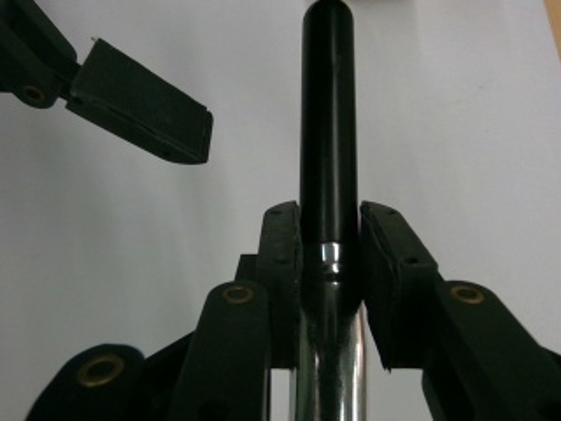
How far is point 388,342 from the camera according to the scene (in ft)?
0.246

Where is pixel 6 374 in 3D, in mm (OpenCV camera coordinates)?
(-138, 83, 195)

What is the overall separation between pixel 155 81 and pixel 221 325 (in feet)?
0.291

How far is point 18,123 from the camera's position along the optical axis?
21.1 centimetres

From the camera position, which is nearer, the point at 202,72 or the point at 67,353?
the point at 67,353

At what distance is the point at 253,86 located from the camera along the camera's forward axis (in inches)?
9.92

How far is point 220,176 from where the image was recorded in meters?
0.238

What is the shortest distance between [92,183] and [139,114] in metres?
0.125

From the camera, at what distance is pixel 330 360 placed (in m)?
0.083

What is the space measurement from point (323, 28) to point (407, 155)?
200 millimetres

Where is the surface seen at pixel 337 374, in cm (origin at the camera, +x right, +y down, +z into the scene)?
(1.3, 3.6, 8.2)

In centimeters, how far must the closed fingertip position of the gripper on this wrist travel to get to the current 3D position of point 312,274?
2.5

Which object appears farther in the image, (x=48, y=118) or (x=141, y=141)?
(x=48, y=118)

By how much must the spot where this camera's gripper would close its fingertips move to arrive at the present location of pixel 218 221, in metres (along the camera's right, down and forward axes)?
(-0.051, -0.001, 0.123)

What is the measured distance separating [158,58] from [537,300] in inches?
13.13

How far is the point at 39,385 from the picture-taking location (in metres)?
0.199

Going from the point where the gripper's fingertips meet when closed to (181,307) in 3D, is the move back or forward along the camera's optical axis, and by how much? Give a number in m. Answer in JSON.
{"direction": "forward", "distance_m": 0.111}

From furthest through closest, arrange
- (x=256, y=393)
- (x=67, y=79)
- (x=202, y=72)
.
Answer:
(x=202, y=72)
(x=67, y=79)
(x=256, y=393)

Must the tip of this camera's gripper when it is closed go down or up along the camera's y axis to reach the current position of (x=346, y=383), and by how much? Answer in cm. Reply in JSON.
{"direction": "down", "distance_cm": 2.9}

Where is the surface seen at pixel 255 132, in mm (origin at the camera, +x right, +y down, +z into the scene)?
(-16, -51, 248)

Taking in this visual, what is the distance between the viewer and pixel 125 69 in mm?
114

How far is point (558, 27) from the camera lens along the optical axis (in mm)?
357

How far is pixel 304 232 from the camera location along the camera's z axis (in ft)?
0.300

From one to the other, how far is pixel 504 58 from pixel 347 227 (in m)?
0.319

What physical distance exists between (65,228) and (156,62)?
112 mm

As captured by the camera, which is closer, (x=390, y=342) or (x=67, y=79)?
(x=390, y=342)

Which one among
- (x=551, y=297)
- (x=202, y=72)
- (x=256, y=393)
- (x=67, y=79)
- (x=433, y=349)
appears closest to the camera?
(x=256, y=393)
